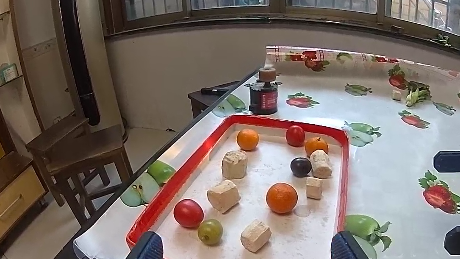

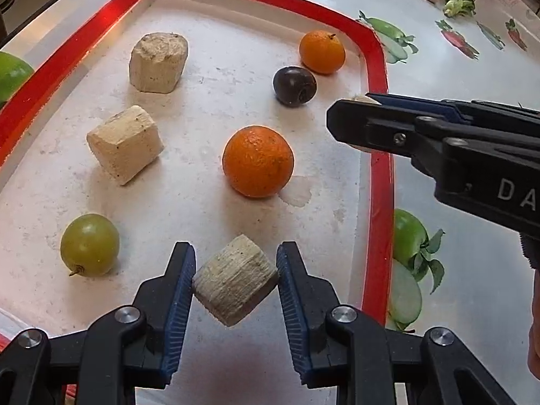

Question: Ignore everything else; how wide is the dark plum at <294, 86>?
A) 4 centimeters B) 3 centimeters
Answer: B)

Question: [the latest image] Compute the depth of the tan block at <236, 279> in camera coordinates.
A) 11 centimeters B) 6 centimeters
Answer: A)

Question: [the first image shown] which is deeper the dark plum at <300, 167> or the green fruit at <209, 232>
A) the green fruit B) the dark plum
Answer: B)

